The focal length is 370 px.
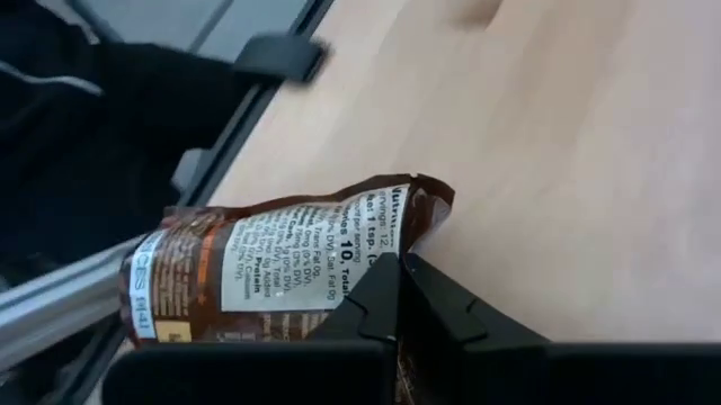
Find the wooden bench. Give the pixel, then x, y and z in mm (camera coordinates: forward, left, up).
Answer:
(541, 146), at (123, -61, 19)

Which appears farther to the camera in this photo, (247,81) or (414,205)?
(247,81)

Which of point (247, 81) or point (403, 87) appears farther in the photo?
point (247, 81)

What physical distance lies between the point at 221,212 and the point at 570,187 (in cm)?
12.1

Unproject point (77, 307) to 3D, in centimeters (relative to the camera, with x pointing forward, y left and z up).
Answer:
(14.6, 11.6, -4.2)

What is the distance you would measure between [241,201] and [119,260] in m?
0.06

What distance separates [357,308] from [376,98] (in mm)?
111

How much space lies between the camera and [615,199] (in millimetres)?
108

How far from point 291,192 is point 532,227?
3.73 inches

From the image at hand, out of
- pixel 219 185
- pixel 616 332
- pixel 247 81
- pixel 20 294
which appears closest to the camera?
pixel 616 332

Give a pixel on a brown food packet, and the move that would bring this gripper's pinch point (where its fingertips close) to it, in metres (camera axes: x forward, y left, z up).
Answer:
(270, 264), offset (0.003, 0.039, 0.000)

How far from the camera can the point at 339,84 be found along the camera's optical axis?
0.17 meters

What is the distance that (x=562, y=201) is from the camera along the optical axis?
0.373 feet

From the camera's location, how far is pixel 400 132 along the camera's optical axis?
0.15m

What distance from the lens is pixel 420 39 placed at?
16.2cm

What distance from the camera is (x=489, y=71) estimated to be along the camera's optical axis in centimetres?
14.2

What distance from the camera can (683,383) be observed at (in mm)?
34

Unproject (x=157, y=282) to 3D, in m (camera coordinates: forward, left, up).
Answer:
(0.120, 0.068, -0.026)

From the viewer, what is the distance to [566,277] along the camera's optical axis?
10.6 centimetres
